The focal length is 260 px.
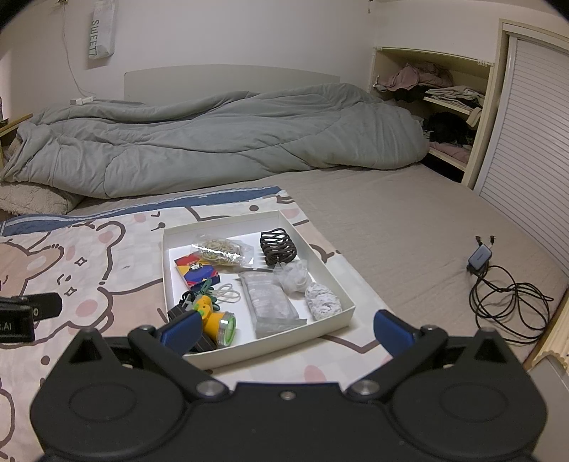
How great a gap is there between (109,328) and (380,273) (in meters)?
0.536

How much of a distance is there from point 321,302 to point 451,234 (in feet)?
1.822

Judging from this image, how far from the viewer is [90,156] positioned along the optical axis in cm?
63.8

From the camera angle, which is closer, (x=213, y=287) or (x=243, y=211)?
(x=213, y=287)

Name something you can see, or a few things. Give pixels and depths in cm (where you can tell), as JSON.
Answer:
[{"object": "colourful card pack", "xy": [196, 272], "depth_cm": 45.7}, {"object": "clear packet", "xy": [272, 302]}, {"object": "black cable", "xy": [505, 295]}, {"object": "yellow toy", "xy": [217, 320], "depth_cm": 34.4}, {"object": "white shallow box", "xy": [350, 308], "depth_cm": 38.3}]

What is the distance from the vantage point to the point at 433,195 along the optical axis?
0.913m

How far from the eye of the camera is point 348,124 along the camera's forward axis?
103.0 centimetres

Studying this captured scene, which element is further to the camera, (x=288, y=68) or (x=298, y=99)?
(x=288, y=68)

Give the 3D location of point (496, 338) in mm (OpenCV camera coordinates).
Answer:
(68, 31, 64)

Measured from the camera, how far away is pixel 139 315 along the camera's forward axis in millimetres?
382

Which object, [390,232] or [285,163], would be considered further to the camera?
[285,163]

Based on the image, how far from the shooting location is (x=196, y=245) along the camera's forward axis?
1.822 feet

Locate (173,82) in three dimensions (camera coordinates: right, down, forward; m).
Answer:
(-0.556, -0.781, 0.996)

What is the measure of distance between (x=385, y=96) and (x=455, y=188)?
0.796m

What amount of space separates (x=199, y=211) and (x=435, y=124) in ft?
4.431

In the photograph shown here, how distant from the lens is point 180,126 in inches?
33.62

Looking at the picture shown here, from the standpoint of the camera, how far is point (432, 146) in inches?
45.99

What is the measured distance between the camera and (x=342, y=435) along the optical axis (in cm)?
4.1
